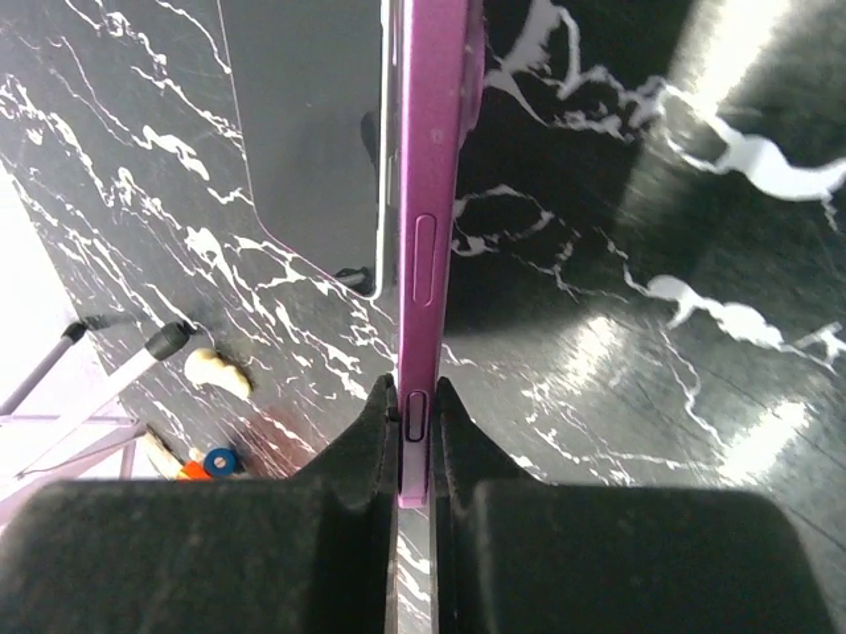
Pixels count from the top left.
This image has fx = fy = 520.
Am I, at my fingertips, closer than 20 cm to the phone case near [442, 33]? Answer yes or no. yes
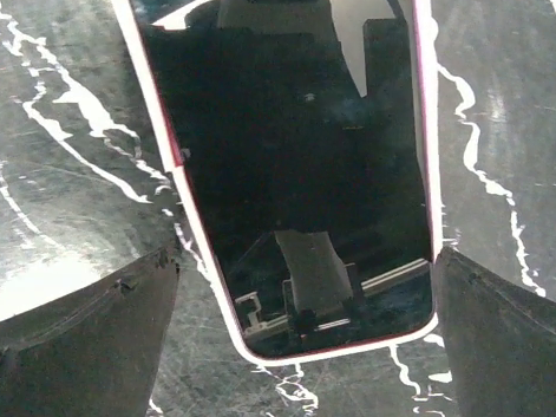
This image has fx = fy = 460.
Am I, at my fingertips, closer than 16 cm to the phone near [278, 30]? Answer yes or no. yes
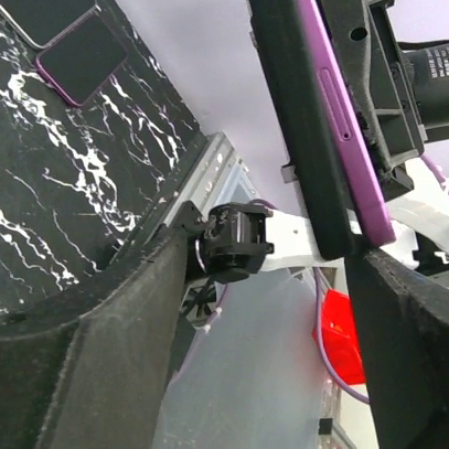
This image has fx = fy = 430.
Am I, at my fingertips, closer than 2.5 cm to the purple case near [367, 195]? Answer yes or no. no
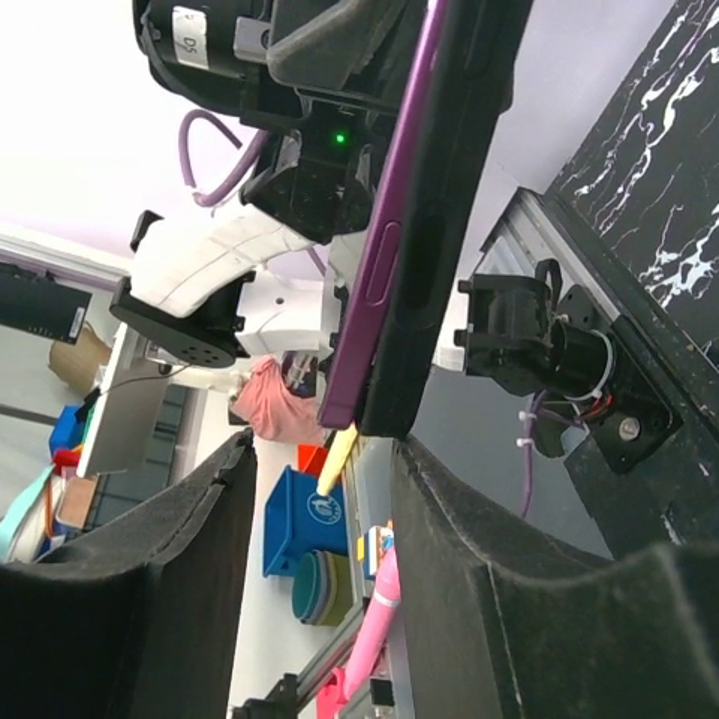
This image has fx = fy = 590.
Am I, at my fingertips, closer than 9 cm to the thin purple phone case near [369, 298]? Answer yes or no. yes
